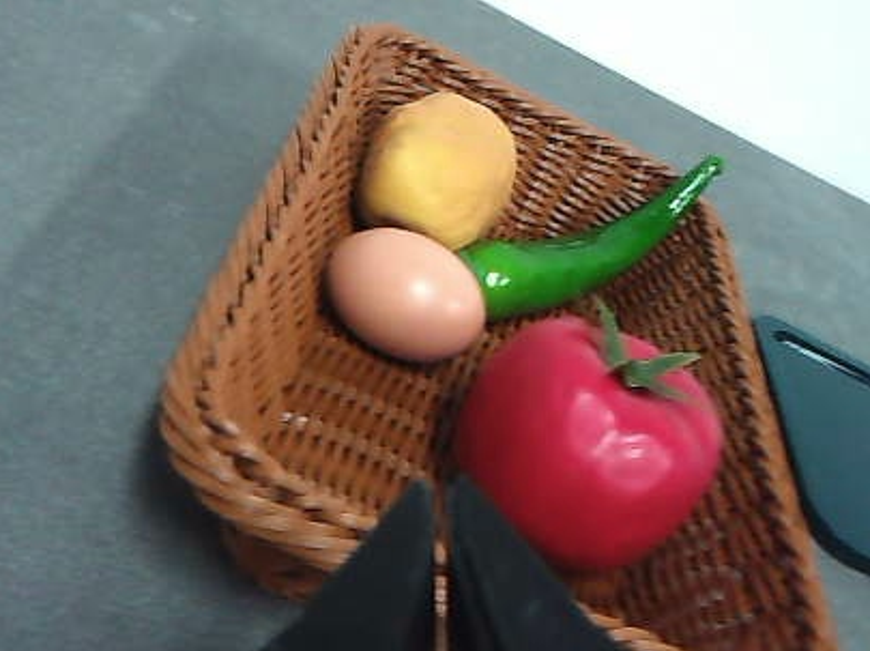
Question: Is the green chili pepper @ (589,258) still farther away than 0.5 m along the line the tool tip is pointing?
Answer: No.

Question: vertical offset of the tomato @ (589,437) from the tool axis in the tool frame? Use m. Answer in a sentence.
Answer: The up/down move of the end effector in its own frame that lines it up with the tomato @ (589,437) is 0.068 m down.

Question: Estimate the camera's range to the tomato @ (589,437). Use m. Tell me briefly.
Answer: Depth: 0.274 m.

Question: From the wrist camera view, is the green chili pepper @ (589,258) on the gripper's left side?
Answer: No.

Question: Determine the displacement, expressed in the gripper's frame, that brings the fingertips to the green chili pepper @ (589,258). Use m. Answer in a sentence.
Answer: Move the gripper 0.063 m right, 0.069 m down and 0.289 m forward.

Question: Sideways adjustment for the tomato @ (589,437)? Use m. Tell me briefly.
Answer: 0.041 m right, roughly.

